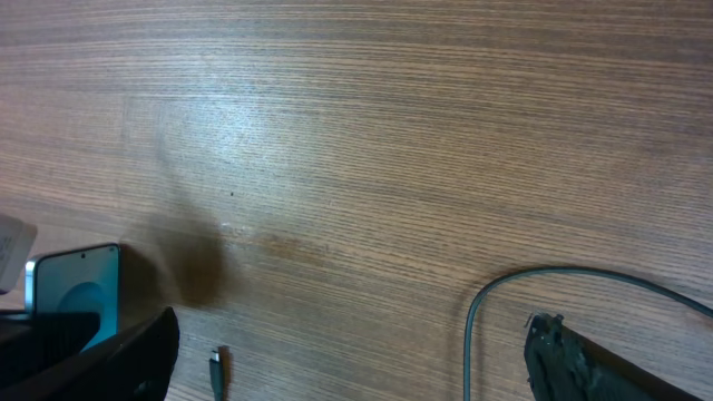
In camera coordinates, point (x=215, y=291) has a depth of 276 mm.
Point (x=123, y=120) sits 297 mm from the camera.
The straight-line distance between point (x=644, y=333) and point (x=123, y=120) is 396 mm.
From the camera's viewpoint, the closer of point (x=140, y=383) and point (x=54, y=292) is point (x=140, y=383).
